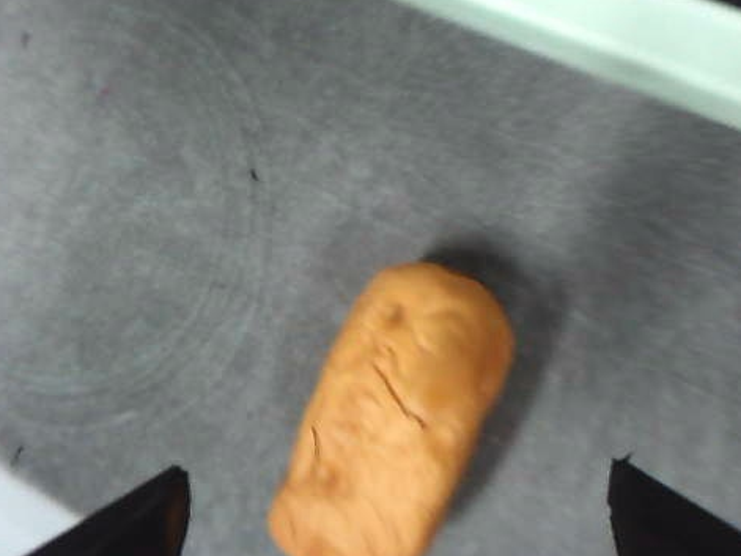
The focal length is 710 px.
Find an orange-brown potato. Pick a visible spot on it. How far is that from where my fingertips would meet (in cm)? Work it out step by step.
Where the fingertips would meet: pixel (403, 488), depth ≈ 12.3 cm
Orange-brown potato: pixel (419, 363), depth ≈ 18.3 cm
Forward = object depth - fingertip depth = 18.3 - 12.3 = 6.0 cm
Right of the fingertips ≈ 0.4 cm
Down from the fingertips ≈ -1.8 cm
Straight-line distance = sqrt(forward^2 + right^2 + down^2) = sqrt(6.0^2 + 0.4^2 + (-1.8)^2) = 6.3 cm
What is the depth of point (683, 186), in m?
0.205
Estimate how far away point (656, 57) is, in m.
0.158
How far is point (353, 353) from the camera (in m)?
0.188
